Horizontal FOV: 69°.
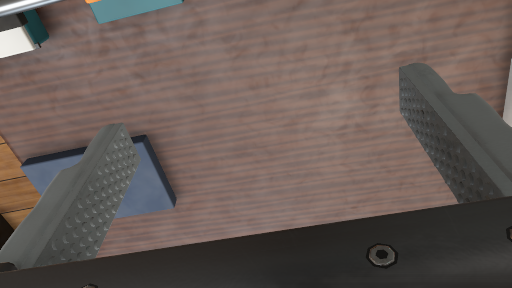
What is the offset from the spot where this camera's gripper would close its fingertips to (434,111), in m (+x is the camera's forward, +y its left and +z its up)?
(-0.042, -0.052, -0.002)

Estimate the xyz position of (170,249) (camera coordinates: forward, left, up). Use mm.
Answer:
(69, 16, -20)

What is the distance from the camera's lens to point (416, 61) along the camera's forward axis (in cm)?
58.4

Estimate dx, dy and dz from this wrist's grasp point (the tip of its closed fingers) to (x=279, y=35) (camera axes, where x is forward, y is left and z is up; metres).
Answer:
(0.411, -0.034, 0.153)

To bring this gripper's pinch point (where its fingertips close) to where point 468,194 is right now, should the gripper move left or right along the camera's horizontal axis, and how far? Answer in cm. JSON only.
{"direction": "right", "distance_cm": 5.3}

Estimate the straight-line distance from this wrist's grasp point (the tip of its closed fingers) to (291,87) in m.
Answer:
0.469

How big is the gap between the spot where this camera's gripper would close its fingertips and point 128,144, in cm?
5.6

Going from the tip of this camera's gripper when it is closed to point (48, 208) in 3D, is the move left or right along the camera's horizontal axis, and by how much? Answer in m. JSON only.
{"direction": "left", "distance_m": 0.064}

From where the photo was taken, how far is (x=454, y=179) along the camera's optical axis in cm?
10.4

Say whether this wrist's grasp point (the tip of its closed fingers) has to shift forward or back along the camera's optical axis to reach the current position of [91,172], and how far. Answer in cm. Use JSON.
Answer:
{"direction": "back", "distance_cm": 2.6}

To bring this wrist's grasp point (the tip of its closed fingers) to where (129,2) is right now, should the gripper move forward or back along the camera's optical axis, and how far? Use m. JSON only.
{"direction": "forward", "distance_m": 0.364}

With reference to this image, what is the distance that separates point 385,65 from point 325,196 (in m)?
0.284

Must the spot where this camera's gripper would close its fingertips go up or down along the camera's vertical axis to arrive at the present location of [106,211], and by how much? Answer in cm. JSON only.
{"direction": "down", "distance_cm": 3.5}

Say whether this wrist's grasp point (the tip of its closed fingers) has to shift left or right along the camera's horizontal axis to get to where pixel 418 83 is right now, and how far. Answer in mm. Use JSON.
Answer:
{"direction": "right", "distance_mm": 53}

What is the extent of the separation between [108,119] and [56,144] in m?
0.119

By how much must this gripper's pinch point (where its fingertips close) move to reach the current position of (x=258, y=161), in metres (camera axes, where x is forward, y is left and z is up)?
(0.543, -0.003, -0.044)

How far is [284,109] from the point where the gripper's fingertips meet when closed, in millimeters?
486

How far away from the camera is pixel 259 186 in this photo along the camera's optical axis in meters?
0.729

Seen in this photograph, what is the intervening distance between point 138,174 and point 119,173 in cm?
56.2

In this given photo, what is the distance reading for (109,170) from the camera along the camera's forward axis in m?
0.136
